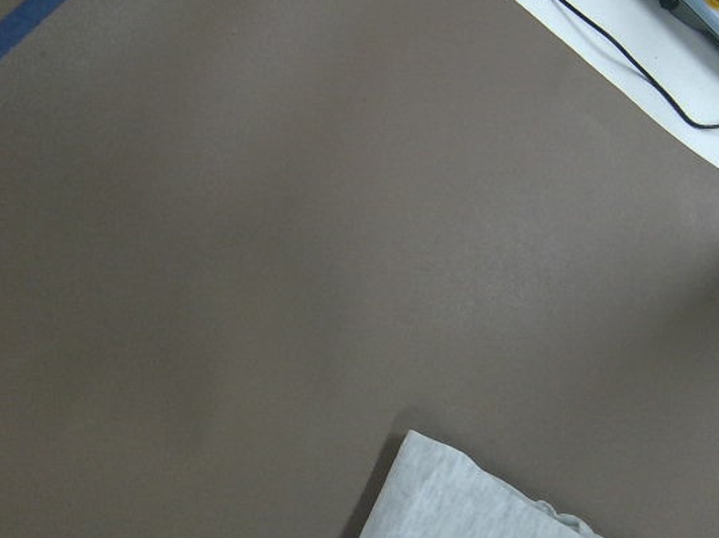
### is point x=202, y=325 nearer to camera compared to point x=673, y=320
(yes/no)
Yes

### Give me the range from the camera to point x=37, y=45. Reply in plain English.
Point x=37, y=45 is at a depth of 0.241m.

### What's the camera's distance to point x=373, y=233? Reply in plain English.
The distance between the camera and point x=373, y=233 comes out to 0.274m.

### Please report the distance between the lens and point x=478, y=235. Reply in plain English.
The camera is separated from point x=478, y=235 by 0.295m.

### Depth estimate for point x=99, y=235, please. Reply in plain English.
The distance between the lens and point x=99, y=235 is 0.230m.

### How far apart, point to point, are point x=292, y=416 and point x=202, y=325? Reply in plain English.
Taking depth into account, point x=292, y=416 and point x=202, y=325 are 0.048m apart.

